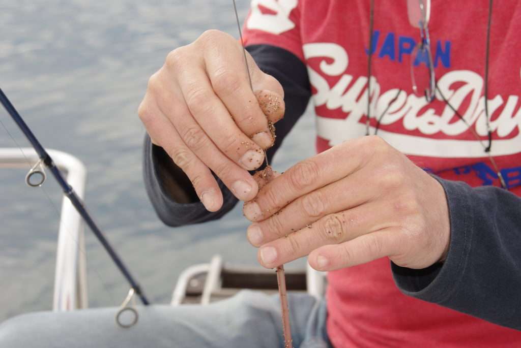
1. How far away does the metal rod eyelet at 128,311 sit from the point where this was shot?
0.768 m.
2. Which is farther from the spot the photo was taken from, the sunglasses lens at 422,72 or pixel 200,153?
The sunglasses lens at 422,72.
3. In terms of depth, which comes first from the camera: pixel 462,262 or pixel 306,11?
Pixel 462,262.
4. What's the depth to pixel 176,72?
0.615 m.
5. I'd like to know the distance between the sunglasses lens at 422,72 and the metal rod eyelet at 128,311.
0.343 m.
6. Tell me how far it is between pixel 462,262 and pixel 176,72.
0.251 m.
